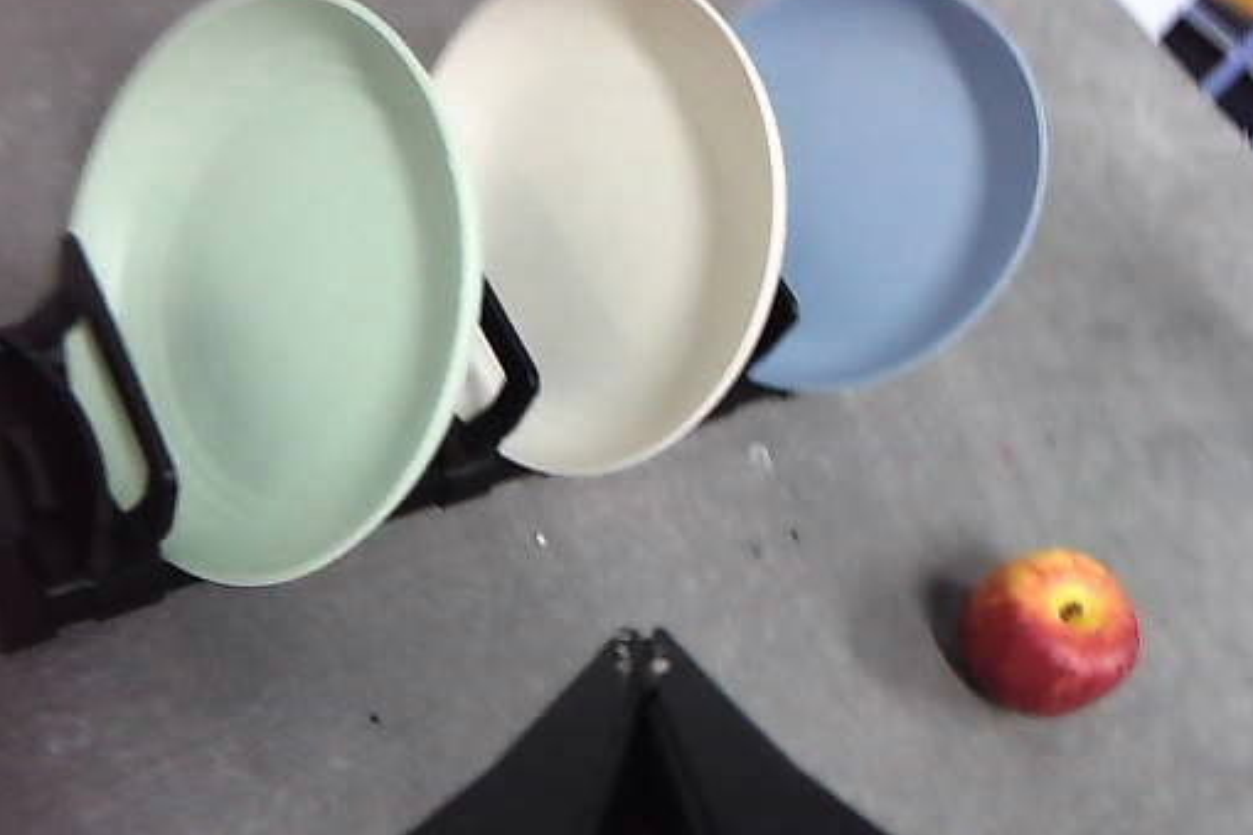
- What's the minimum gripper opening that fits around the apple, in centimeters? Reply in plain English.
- For the apple, the width is 7.8 cm.
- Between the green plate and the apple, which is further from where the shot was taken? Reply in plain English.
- Out of the apple and the green plate, the one further from the camera is the apple.
